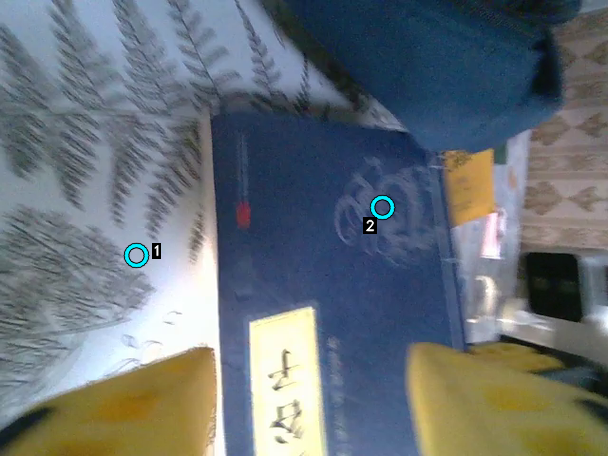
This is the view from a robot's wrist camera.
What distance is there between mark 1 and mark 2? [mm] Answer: Mark 2 lies at a distance from mark 1 of about 108 millimetres.
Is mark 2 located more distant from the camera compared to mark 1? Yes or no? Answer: Yes.
